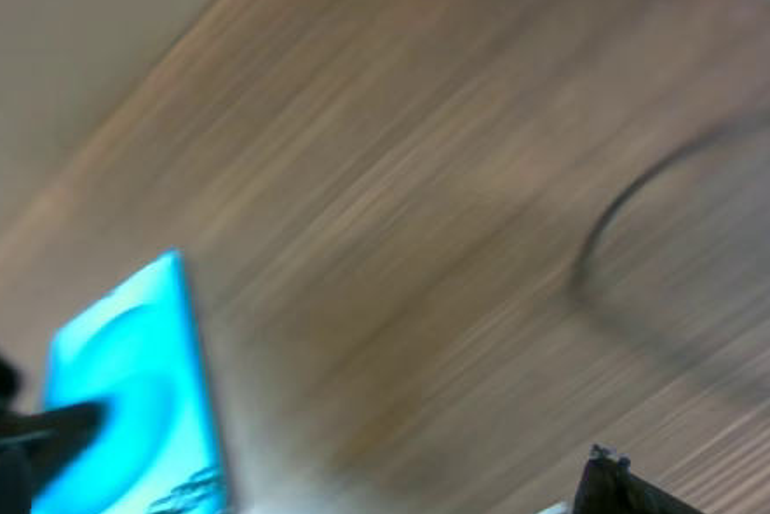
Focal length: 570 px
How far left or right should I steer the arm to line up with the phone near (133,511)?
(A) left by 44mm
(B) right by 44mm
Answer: A
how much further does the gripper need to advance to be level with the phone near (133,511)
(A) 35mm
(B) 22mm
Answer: A
